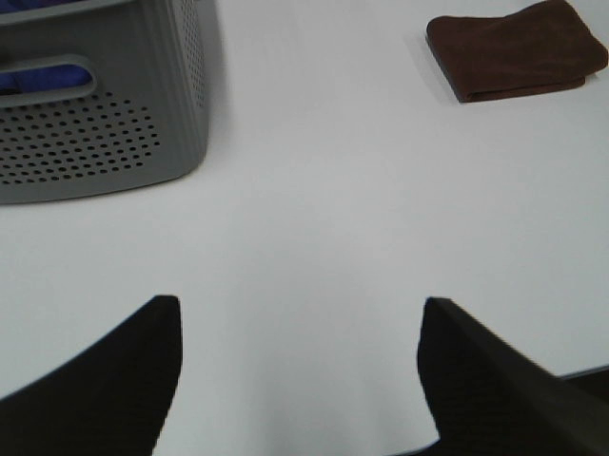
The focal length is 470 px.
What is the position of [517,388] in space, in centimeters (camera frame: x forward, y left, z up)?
(7.8, -3.5, -3.0)

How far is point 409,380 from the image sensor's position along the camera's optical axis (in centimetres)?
34.9

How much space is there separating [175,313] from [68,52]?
0.27 metres

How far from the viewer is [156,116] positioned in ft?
1.27

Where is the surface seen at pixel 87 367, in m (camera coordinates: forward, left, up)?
(0.082, 0.037, -0.028)

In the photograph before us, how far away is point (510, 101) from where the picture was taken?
531mm

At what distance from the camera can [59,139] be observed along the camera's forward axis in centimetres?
37.7

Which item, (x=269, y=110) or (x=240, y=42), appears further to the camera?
(x=240, y=42)

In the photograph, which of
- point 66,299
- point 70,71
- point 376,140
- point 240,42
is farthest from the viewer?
point 240,42

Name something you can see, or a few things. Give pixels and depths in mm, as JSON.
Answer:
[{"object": "basket", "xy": [96, 105], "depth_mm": 359}, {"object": "towel", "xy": [519, 49], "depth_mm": 582}]

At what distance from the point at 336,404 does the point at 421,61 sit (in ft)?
1.36

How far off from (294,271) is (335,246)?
0.04 m

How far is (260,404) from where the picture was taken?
0.34 meters

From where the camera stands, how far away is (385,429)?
0.33 metres

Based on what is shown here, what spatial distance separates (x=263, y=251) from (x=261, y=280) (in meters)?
0.03

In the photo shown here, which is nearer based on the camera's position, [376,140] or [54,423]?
[54,423]

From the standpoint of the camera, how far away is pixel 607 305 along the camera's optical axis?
0.39m

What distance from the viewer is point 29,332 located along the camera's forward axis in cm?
37.1
